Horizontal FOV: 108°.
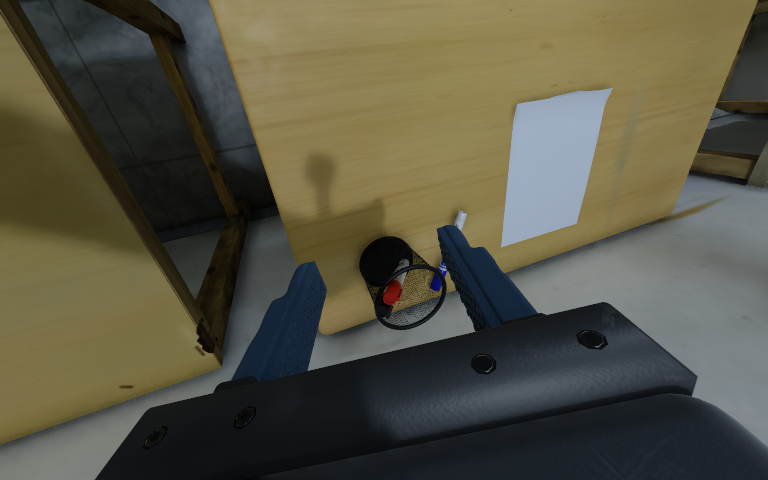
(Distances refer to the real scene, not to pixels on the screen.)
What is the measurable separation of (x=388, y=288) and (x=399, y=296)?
16 mm

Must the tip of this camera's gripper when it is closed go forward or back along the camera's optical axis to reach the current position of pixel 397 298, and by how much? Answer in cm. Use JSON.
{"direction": "forward", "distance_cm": 14.3}

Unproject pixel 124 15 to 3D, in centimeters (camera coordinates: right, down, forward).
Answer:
(-46.9, -40.5, 50.9)

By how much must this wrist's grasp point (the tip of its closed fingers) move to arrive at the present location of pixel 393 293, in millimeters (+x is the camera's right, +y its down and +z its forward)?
(12, 45, 142)

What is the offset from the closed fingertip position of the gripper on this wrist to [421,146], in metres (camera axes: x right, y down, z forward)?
(0.051, -0.132, 0.214)

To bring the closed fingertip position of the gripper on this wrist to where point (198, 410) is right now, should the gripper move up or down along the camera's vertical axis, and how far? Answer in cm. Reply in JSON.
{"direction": "down", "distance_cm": 2.8}

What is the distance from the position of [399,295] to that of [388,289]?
13 mm

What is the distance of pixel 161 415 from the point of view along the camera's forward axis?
0.215ft

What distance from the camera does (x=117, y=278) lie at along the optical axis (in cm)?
32.8

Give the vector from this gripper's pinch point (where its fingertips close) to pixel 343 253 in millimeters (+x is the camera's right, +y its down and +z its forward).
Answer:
(-54, 8, 243)

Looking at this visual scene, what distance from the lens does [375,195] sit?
37.4 cm

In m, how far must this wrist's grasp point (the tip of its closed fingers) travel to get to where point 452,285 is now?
0.37

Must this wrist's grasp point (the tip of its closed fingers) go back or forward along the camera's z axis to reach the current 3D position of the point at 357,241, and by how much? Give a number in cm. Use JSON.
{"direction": "forward", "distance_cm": 24.2}

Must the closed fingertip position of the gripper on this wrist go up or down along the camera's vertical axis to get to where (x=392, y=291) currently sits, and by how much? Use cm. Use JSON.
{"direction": "down", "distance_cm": 4.3}

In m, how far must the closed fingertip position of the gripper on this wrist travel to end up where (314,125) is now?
0.23

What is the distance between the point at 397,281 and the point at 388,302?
0.118 feet

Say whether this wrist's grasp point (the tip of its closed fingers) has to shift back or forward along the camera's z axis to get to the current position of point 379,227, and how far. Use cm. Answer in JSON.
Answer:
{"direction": "forward", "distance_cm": 24.4}

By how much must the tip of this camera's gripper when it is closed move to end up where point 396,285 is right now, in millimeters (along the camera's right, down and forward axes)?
(16, 40, 163)

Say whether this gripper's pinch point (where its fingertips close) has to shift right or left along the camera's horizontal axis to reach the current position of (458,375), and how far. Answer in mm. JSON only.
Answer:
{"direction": "right", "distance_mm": 17}

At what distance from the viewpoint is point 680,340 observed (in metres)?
0.37
